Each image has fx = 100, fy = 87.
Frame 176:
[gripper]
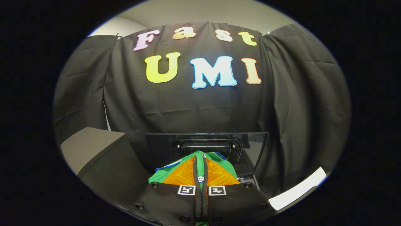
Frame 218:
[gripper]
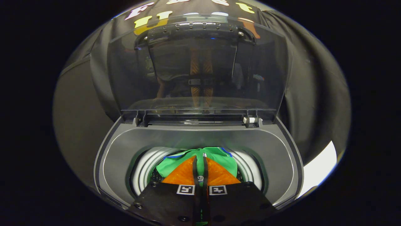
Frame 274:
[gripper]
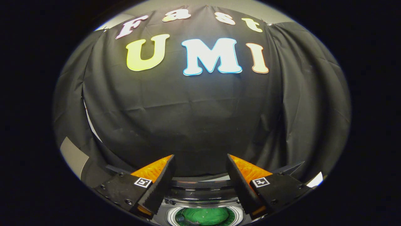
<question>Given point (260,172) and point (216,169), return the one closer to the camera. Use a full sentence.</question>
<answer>When point (260,172) and point (216,169) are compared by distance to the camera, the closer is point (260,172).</answer>
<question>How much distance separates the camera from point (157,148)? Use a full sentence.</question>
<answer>Seen from the camera, point (157,148) lies at a depth of 69.6 cm.</answer>
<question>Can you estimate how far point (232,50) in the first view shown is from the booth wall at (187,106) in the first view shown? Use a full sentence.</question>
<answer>Measured point to point, the booth wall at (187,106) in the first view shown and point (232,50) in the first view shown are 70.8 cm apart.</answer>
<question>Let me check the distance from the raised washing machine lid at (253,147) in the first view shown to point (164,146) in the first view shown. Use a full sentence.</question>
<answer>Measured point to point, the raised washing machine lid at (253,147) in the first view shown and point (164,146) in the first view shown are 26.4 cm apart.</answer>
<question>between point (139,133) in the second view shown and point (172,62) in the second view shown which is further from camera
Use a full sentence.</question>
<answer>Of point (139,133) in the second view shown and point (172,62) in the second view shown, the more distant from the viewpoint is point (139,133) in the second view shown.</answer>
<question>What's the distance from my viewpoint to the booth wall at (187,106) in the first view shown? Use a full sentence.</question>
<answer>Looking through the camera, the booth wall at (187,106) in the first view shown is about 79.2 cm away.</answer>
